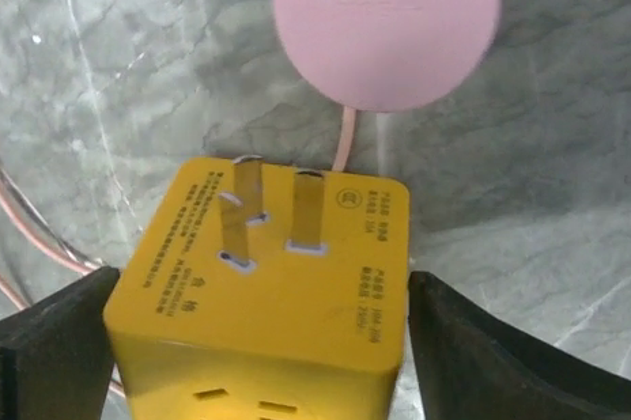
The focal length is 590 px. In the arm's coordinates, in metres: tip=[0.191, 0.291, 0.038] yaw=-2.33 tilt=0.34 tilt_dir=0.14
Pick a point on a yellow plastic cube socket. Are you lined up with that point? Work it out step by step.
Yellow plastic cube socket: at (257, 350)
Spot straight below the gripper: (264, 277)
Offset right in the picture ≈ 0.010 m
Offset up in the picture ≈ 0.017 m (measured parallel to the ground, though from here the point appears below the landing spot)
Picture right, in the arm's axes = (cos(yaw), sin(yaw)) = (cos(-2.33), sin(-2.33)) = (-0.688, -0.725)
Picture up, in the arm's axes = (-sin(yaw), cos(yaw)) = (0.725, -0.688)
Move = offset right × picture right + offset up × picture up = 0.010 × (-0.688, -0.725) + 0.017 × (0.725, -0.688) = (0.005, -0.019) m
Goal = tip + move = (0.191, 0.291) + (0.005, -0.019) = (0.196, 0.272) m
Distance to move = √(0.005² + (-0.019)²) = 0.01965 m
Lined up (within 0.02 m)? 0.01965 < 0.02, so yes
